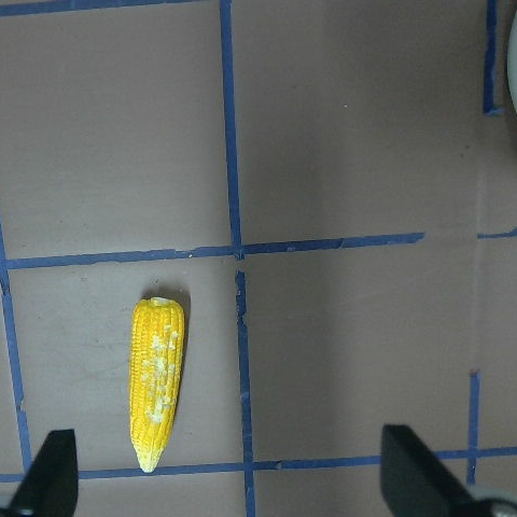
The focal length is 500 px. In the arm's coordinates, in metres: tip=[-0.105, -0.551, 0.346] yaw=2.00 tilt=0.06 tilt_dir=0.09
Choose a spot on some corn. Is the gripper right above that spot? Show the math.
Corn: at (157, 317)
Where the gripper would land: (206, 261)
Gap right in the image ≈ -0.045 m
Gap up in the image ≈ -0.046 m
Image right, in the arm's axes = (cos(yaw), sin(yaw)) = (cos(2.00), sin(2.00)) = (-0.416, 0.909)
Image up, in the arm's axes = (-sin(yaw), cos(yaw)) = (-0.909, -0.416)
Move = gap right × image right + gap up × image up = -0.045 × (-0.416, 0.909) + (-0.046) × (-0.909, -0.416) = (0.061, -0.022) m
New position = tip + move = (-0.105, -0.551) + (0.061, -0.022) = (-0.044, -0.573) m
Distance to move = √(0.061² + (-0.022)²) = 0.065 m
Lined up (within 0.02 m)? 0.065 ≥ 0.02, so no
